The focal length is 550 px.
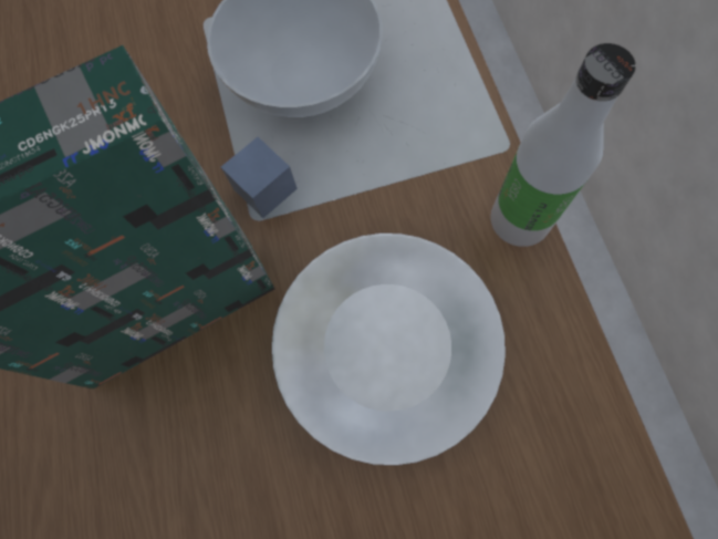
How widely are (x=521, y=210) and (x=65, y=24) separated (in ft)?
1.88

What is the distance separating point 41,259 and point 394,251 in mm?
302

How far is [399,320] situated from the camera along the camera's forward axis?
514mm

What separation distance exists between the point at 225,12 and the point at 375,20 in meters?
0.16

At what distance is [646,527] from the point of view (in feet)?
1.49

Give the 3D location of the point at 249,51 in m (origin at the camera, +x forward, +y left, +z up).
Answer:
(0.605, 0.122, 0.242)

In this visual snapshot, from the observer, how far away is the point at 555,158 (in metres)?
0.39

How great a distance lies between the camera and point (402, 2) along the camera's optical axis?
0.64m

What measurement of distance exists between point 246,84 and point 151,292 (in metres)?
0.28

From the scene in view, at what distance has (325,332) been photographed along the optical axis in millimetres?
513

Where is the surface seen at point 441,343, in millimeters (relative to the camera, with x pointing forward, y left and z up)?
(505, -77, -69)

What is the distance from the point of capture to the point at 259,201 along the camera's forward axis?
52.7 centimetres

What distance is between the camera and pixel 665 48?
0.83 meters

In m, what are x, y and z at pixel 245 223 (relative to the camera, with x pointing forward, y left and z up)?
(0.557, 0.116, 0.047)

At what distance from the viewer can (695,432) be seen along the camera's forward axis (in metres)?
1.05

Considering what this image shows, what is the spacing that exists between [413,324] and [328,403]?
0.348 ft

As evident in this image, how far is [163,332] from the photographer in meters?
0.48
